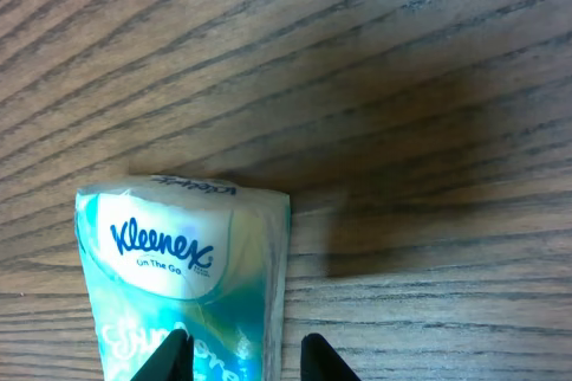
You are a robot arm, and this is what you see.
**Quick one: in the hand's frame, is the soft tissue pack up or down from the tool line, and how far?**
Up 3.1 centimetres.

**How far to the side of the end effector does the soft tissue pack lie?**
Left 1.6 centimetres.

